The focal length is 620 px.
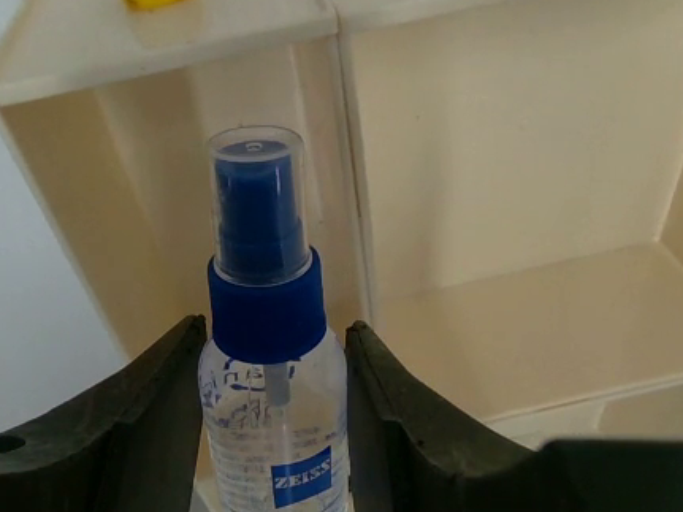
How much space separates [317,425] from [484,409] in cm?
13.1

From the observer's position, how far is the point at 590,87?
9.03 inches

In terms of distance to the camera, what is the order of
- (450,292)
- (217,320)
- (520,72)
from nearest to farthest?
(217,320), (520,72), (450,292)

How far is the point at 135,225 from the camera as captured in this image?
0.213m

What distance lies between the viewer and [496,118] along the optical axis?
23.0 centimetres

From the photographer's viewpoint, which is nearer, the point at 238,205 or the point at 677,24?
the point at 238,205

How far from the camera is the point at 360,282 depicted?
176mm

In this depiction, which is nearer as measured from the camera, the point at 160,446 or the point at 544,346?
the point at 160,446

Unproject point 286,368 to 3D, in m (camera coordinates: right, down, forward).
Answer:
(-0.011, 0.021, 0.118)

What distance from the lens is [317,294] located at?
0.389ft

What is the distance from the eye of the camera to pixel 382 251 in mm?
263

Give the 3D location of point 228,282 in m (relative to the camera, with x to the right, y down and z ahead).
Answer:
(-0.020, 0.005, 0.111)

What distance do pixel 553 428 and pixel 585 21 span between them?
26.3 centimetres

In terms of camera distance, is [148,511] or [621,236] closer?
[148,511]

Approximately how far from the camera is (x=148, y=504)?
0.292 feet

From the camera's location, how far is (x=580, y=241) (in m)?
0.283

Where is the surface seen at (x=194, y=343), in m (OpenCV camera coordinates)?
(-0.030, 0.018, 0.126)

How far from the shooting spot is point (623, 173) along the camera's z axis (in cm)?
26.0

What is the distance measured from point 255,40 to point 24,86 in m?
0.046

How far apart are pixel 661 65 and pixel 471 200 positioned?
82mm

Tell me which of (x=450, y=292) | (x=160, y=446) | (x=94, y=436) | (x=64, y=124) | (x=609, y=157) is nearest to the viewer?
(x=94, y=436)

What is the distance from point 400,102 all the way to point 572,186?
0.291 feet

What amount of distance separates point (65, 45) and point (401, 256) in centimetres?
16.8
